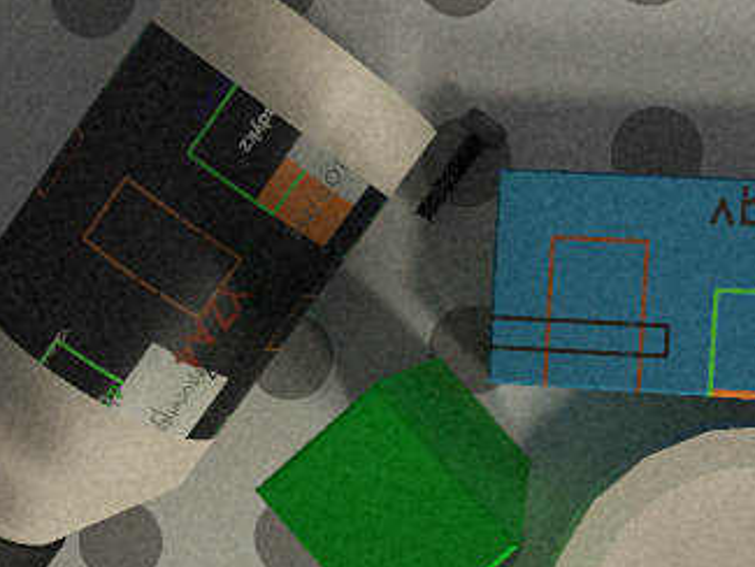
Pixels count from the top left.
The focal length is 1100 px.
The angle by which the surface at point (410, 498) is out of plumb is 90 deg.
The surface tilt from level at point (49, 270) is 17 deg.
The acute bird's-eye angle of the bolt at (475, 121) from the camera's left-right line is 54 deg.
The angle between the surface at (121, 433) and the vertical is 49 deg.
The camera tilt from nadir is 9 deg.
